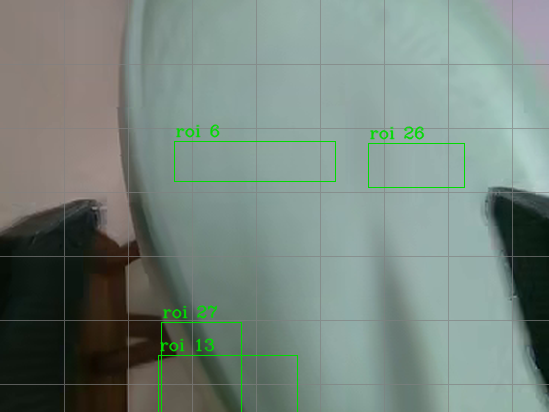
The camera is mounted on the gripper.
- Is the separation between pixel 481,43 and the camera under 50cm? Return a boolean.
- true
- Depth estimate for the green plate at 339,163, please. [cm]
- 16.2cm
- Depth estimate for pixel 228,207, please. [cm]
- 12.7cm
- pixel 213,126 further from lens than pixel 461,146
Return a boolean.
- false
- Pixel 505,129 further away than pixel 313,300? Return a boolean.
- true
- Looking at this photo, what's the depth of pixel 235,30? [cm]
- 14.6cm
